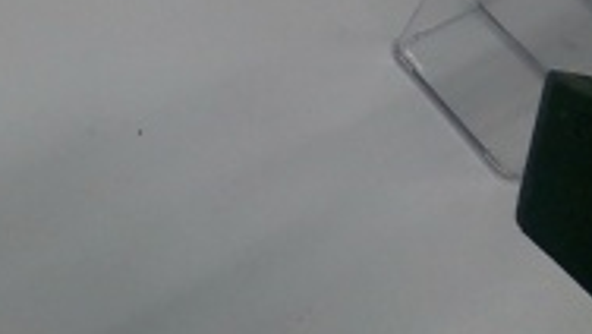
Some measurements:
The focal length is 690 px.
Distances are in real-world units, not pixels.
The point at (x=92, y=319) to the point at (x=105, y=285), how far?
10 millimetres
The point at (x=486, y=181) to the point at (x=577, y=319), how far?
44 millimetres
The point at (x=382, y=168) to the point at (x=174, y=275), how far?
73 millimetres
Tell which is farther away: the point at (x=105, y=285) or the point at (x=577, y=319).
the point at (x=577, y=319)
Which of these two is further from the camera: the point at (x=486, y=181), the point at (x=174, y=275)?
the point at (x=486, y=181)
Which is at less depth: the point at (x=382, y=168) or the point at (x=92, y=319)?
the point at (x=92, y=319)
